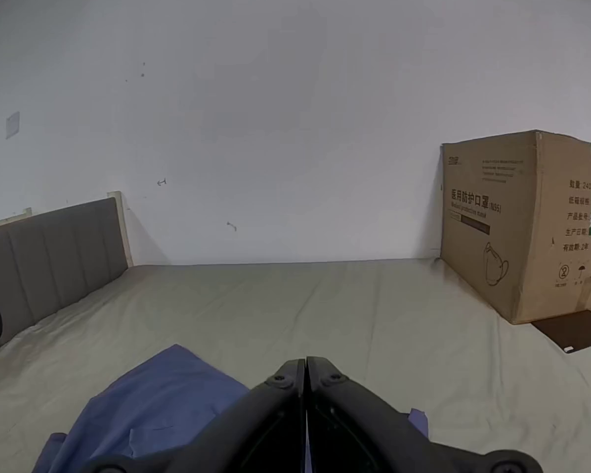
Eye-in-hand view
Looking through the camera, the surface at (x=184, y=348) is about 606 millimeters away.
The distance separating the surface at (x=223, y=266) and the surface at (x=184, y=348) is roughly 620 millimeters.
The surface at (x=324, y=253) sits 1203 millimeters from the camera.
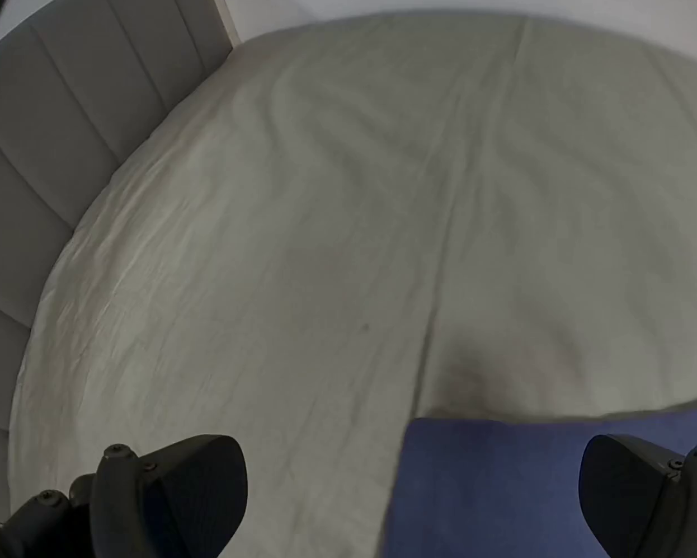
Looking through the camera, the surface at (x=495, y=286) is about 185 millimeters away.
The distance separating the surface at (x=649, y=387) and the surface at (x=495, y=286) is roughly 123 millimeters.
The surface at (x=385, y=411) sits 167 millimeters from the camera.
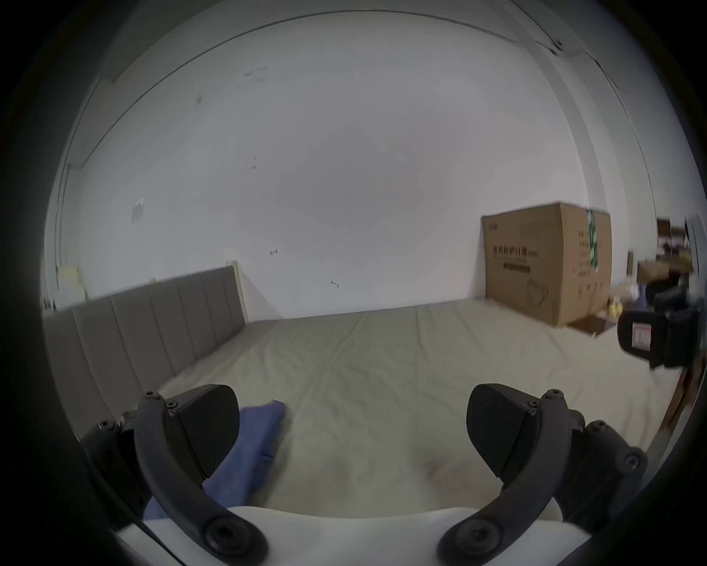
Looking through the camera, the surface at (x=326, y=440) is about 333 millimeters away.
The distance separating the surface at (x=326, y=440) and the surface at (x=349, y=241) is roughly 954 millimeters.
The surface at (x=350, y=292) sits 1167 millimeters from the camera.
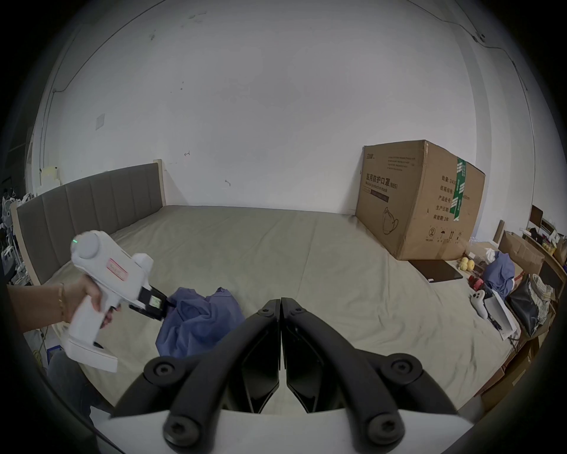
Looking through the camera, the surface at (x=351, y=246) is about 695 millimeters away.
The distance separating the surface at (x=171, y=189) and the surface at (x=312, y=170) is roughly 1101 millimeters.
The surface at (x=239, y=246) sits 636 millimeters from the camera.
